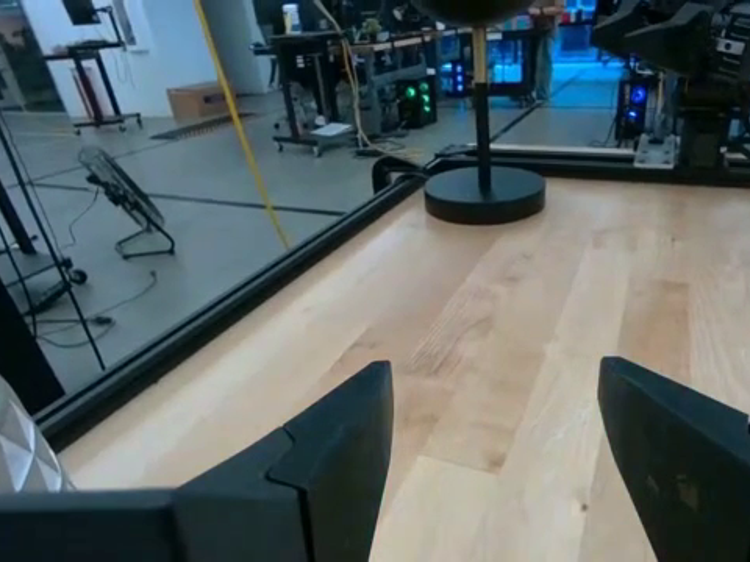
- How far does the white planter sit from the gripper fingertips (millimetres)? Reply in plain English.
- 148mm, roughly.
